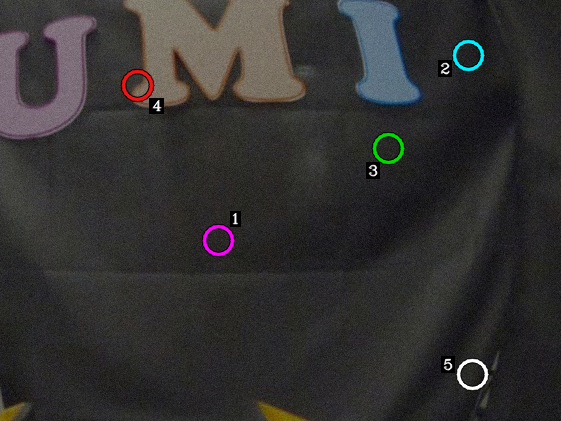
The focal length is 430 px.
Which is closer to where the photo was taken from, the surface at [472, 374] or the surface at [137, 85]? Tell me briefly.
The surface at [137, 85] sits closer.
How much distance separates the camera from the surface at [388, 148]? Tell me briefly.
The camera is 90.2 centimetres from the surface at [388, 148].
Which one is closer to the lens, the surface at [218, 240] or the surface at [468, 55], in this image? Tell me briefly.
Pretty sure it's the surface at [218, 240].
